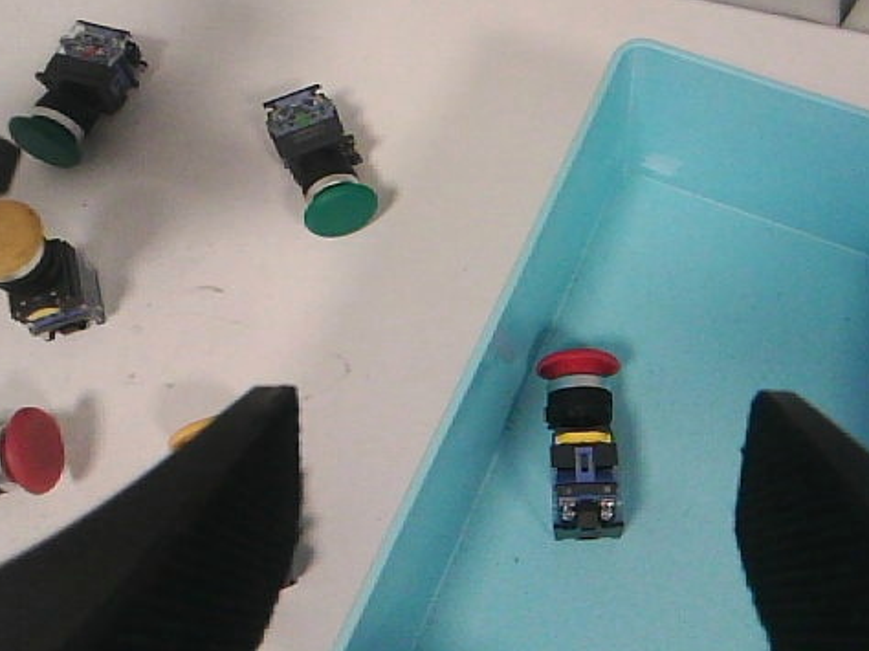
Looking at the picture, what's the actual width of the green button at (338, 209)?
I'd put it at 4 centimetres.

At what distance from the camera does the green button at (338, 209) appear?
Approximately 46 centimetres.

